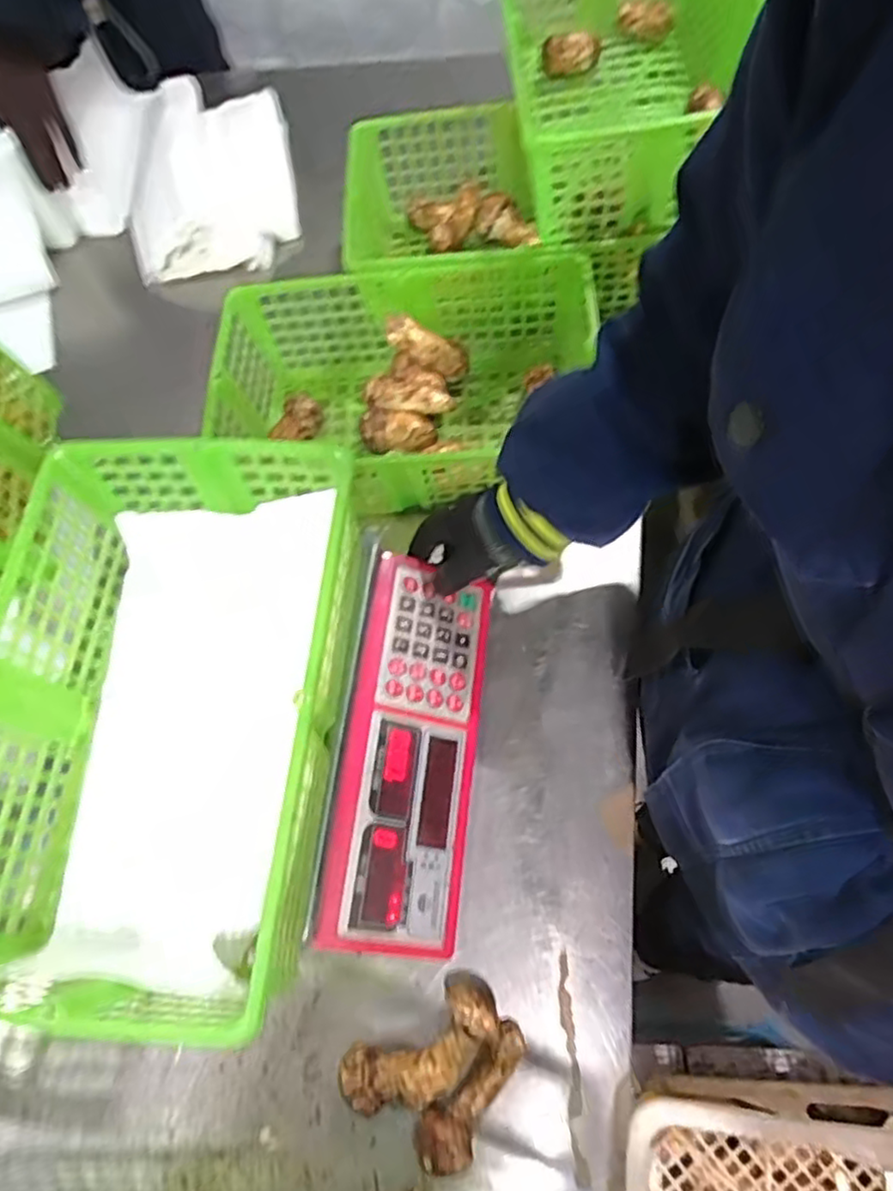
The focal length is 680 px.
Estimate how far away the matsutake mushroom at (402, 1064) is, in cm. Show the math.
Opposite edges: (347, 1105), (493, 995)
Physical span ~ 12.7 cm
Span in pixels = sqrt((493 - 347)**2 + (1105 - 995)**2) = 183 px
Depth = focal length * physical span / span in pixels = 680 * 12.7 / 183 = 47.2 cm
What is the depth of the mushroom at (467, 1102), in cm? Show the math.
Opposite edges: (504, 1019), (428, 1174)
Physical span ~ 11.9 cm
Span in pixels = sqrt((504 - 428)**2 + (1174 - 1019)**2) = 173 px
Depth = focal length * physical span / span in pixels = 680 * 11.9 / 173 = 46.8 cm
